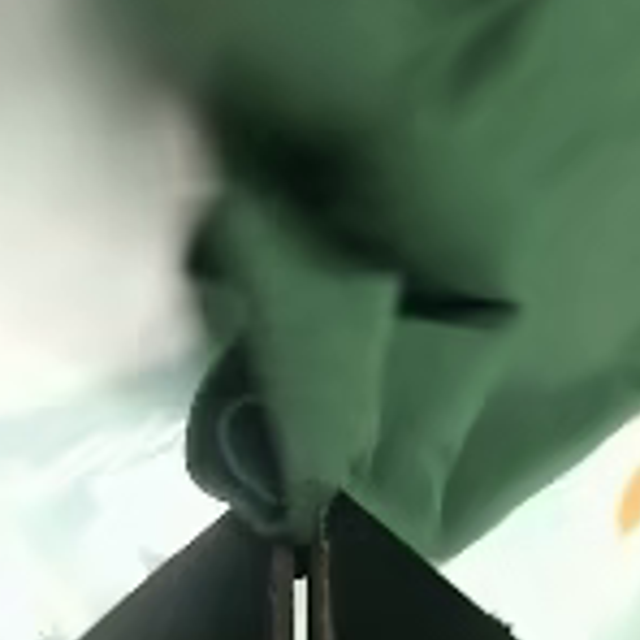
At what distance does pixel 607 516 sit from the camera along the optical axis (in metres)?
0.46

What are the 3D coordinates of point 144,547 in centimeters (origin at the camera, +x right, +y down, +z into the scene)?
(-4.5, 5.8, 26.4)

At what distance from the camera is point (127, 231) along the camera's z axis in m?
0.23

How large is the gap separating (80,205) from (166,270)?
0.03 meters

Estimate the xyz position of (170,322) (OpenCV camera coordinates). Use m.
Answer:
(-0.035, 0.001, 0.245)

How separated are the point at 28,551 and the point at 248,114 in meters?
0.11

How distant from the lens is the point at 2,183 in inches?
7.86

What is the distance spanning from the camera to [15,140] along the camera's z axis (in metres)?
0.20

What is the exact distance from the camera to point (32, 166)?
0.20m

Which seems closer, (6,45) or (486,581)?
(6,45)

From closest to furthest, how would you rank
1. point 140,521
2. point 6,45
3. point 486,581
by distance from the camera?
point 6,45
point 140,521
point 486,581

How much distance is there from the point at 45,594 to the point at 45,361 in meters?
0.06

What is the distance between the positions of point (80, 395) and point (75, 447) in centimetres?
1.3

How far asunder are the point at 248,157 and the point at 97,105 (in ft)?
0.15

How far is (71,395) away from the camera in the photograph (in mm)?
233

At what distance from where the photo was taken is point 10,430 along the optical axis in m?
0.23

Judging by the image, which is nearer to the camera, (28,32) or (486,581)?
(28,32)

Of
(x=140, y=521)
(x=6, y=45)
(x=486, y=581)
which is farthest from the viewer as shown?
(x=486, y=581)

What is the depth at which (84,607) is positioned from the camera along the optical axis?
0.26 m

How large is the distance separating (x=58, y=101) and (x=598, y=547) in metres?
0.34

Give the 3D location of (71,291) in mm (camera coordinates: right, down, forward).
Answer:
(-53, -6, 222)

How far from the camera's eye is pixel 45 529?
240 mm
